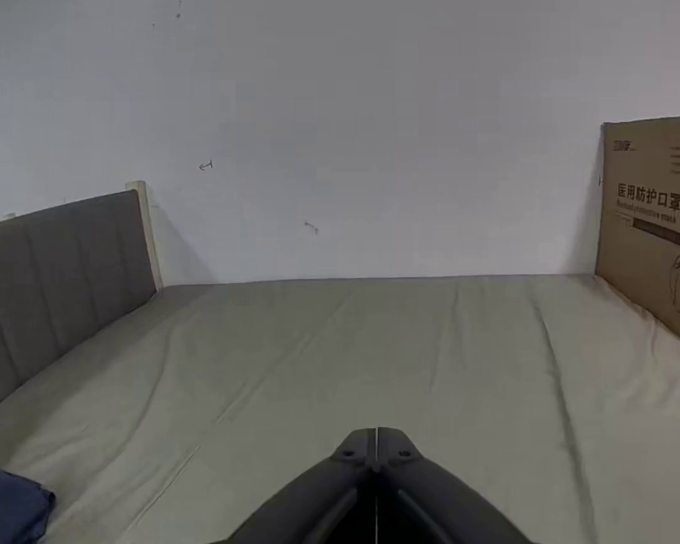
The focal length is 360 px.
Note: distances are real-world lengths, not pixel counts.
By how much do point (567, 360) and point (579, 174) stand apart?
680mm

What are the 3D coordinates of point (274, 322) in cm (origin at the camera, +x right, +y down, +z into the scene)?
(-15.4, 11.5, 82.0)

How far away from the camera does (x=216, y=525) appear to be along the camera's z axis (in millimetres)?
311

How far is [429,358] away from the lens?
2.007ft

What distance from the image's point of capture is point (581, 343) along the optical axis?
58.5cm

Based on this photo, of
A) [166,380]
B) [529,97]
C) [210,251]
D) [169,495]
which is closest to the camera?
[169,495]

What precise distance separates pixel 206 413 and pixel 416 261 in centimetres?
75.6

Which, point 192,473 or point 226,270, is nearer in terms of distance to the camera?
point 192,473

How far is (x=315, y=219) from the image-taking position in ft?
3.524

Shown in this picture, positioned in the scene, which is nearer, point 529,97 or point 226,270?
point 529,97

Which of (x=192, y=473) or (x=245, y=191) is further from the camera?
(x=245, y=191)

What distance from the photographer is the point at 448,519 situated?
6.0 cm

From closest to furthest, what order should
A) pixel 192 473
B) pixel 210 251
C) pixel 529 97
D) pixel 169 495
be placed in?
pixel 169 495
pixel 192 473
pixel 529 97
pixel 210 251

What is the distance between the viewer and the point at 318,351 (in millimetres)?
674

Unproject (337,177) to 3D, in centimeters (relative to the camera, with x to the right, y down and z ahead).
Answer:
(-0.9, -27.8, 102.8)

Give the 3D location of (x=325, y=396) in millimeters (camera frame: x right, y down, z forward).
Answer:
(-24, 192, 536)

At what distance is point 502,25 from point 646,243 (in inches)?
29.05

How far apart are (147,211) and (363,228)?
2.437 ft

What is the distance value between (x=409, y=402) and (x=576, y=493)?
27.0 centimetres

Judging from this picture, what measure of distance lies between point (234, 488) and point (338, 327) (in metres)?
0.441

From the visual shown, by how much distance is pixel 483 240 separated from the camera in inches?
40.22

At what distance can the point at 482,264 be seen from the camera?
1.042 meters

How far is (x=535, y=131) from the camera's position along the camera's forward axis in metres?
0.900
